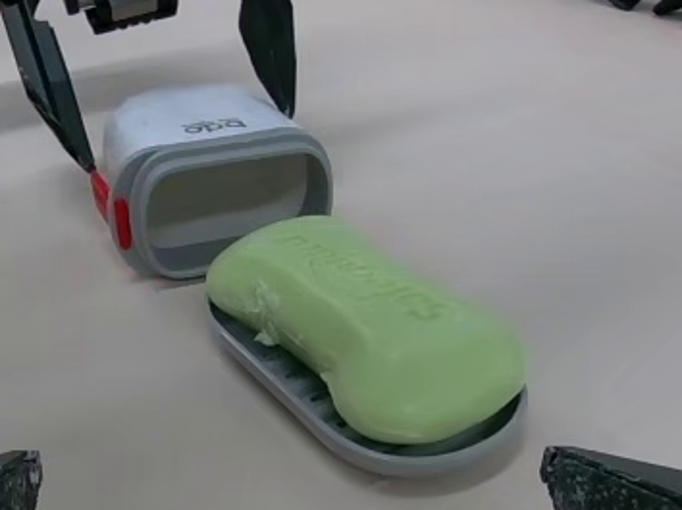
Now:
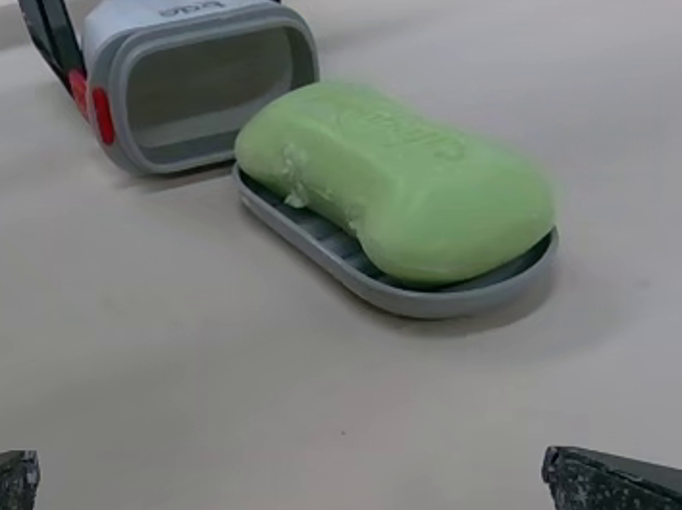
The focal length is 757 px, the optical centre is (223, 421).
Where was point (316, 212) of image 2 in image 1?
[288, 351]
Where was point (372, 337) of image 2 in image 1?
[339, 491]
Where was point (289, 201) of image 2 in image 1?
[260, 338]
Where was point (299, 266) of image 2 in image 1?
[268, 406]
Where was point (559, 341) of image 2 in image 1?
[523, 506]
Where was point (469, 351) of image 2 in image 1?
out of view
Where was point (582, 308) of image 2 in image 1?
hidden
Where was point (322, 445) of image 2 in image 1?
out of view
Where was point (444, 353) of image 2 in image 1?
out of view
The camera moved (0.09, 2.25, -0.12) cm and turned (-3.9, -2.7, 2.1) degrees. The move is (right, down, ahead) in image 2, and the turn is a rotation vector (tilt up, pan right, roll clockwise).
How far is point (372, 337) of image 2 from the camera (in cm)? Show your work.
Same point in image 1: (339, 491)
Lens distortion: small
Without the rotation = (339, 491) rotated by (3.9, 2.7, -2.1) degrees = (377, 435)
Parallax in y = 435 - 337 = 98 px
Pixels from centre = 435 - 421 = 14 px
Depth = (focal length * move down - pixels from centre * move ahead) / parallax = (757 * 2.25 - 14 * (-0.12)) / 98 = (1703.25 - (-1.68)) / 98 = 1704.93 / 98 = 17.4 cm
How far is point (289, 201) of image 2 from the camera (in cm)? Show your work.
Same point in image 1: (260, 338)
Lens distortion: small
Without the rotation = (260, 338) rotated by (3.9, 2.7, -2.1) degrees = (292, 283)
Parallax in y = 283 - 201 = 82 px
Pixels from centre = 283 - 421 = -138 px
Depth = (focal length * move down - pixels from centre * move ahead) / parallax = (757 * 2.25 - (-138) * (-0.12)) / 82 = (1703.25 - 16.56) / 82 = 1686.69 / 82 = 20.6 cm
